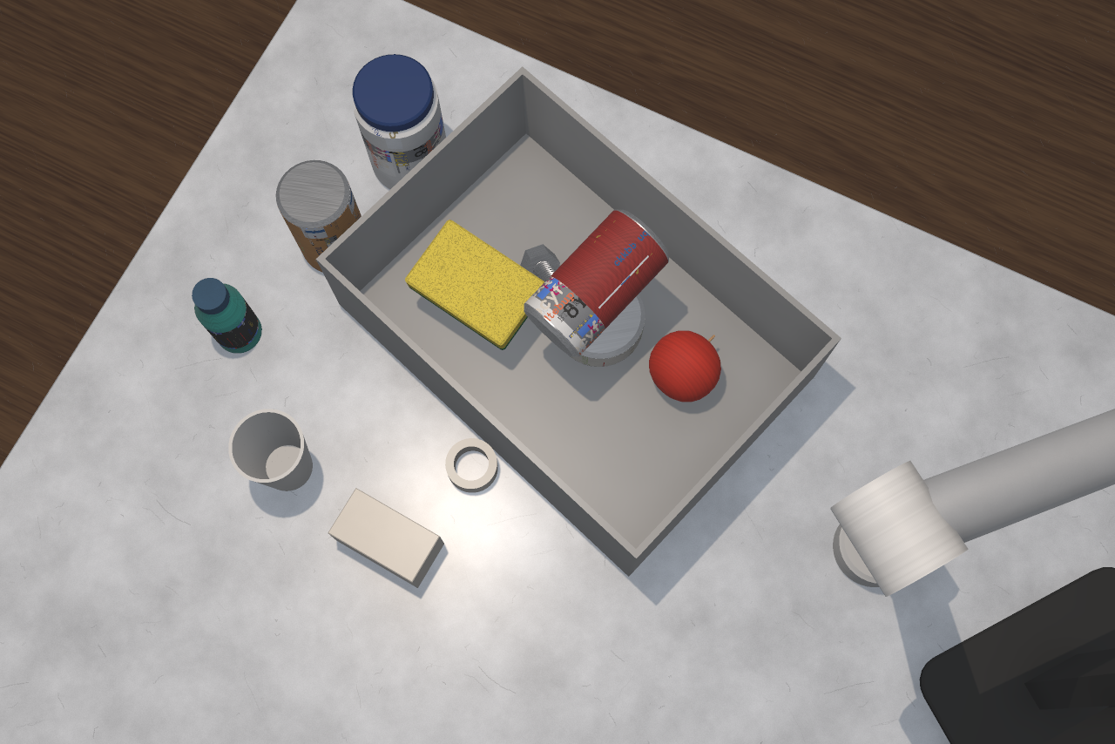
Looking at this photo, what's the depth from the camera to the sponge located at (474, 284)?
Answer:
1.136 metres
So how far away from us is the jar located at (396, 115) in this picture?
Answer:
1.103 metres
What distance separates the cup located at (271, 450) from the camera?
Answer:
1.159 metres
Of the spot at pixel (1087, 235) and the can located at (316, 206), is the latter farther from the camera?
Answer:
no
